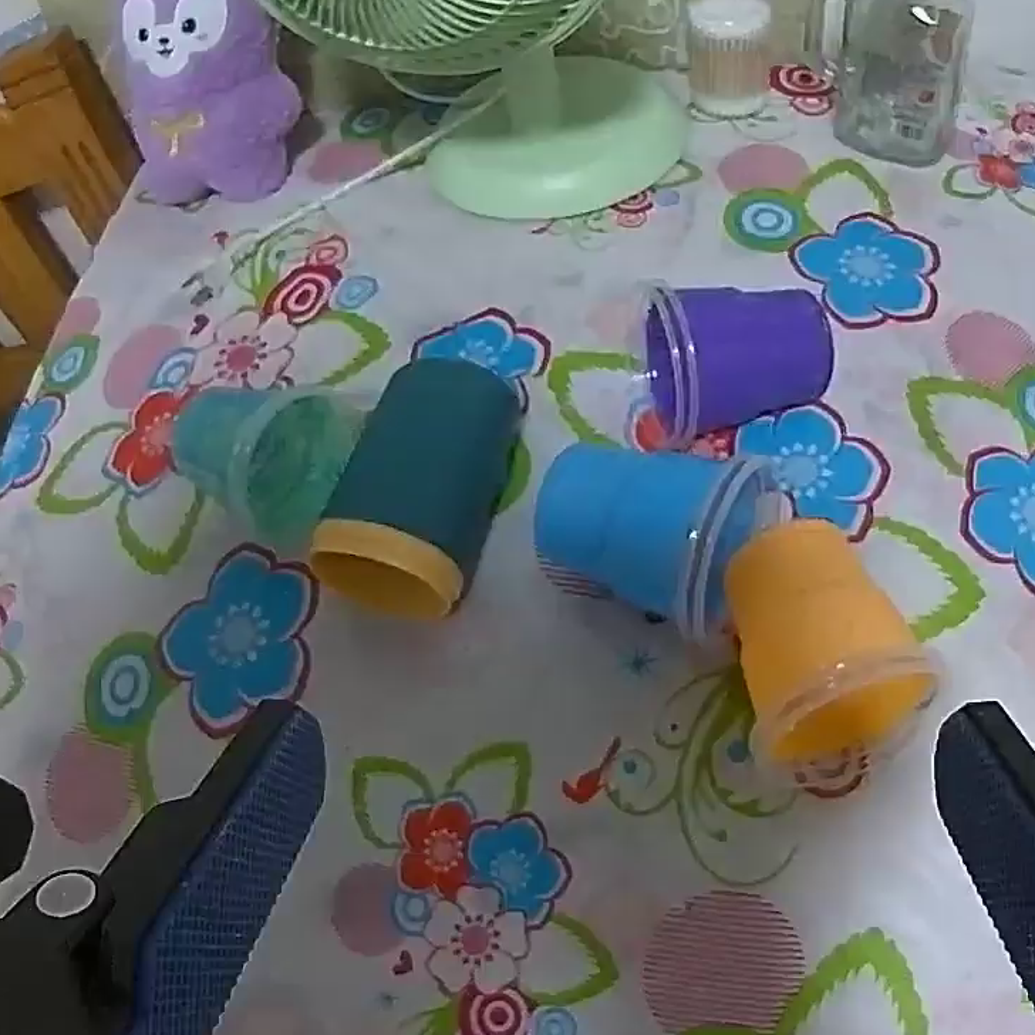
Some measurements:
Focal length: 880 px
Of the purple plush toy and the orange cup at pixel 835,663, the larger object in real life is the purple plush toy.
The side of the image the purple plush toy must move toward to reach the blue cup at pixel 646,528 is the right.
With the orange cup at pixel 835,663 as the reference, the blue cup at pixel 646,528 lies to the left in the picture.
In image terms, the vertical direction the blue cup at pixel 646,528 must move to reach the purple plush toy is up.
